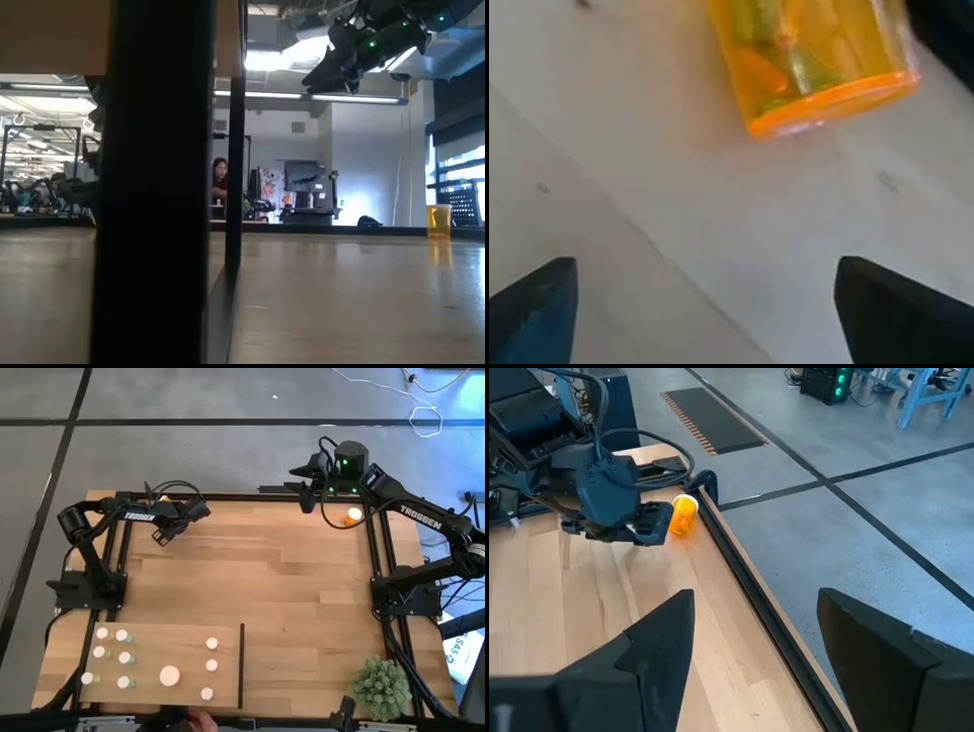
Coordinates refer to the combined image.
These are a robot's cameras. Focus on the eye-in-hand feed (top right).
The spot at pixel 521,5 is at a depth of 12 centimetres.
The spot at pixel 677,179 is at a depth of 13 centimetres.
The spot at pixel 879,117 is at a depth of 16 centimetres.
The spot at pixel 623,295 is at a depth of 12 centimetres.
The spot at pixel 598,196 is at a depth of 12 centimetres.
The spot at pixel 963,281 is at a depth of 16 centimetres.
